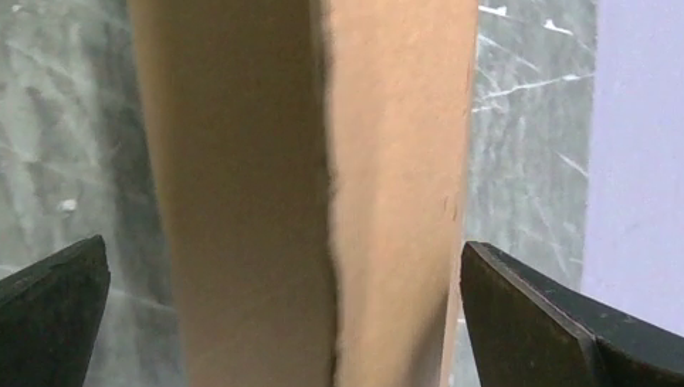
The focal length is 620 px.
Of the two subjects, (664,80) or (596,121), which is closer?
(664,80)

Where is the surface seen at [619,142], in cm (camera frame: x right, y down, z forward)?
(24.8, -4.6, 56.5)

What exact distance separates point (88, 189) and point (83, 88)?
40mm

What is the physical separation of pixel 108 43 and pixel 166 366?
0.142m

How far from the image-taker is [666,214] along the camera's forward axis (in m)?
0.543

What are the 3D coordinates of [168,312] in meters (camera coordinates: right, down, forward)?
(-0.077, 0.053, 0.271)

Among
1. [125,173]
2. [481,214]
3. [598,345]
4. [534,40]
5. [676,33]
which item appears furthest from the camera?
[676,33]

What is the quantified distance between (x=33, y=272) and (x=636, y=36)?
1.828 ft

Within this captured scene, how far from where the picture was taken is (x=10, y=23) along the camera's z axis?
21.2 cm

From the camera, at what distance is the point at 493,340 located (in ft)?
0.413

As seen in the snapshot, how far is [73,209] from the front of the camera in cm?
23.5

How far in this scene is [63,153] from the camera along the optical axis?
0.231 m

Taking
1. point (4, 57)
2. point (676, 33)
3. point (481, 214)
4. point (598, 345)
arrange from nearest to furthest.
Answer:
point (598, 345) < point (4, 57) < point (481, 214) < point (676, 33)

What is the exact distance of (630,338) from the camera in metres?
0.086

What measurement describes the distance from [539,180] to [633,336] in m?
0.444

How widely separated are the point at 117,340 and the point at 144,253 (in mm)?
38

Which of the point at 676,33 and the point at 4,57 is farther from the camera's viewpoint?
the point at 676,33

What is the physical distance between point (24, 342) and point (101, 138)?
15.1 centimetres

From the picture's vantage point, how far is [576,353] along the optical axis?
0.087 metres

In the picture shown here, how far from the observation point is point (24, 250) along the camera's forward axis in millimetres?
223

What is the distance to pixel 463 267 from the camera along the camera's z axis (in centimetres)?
14.8

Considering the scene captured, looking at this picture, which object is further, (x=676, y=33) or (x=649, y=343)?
(x=676, y=33)

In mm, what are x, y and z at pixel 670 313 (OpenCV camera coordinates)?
(282, 103, 545)
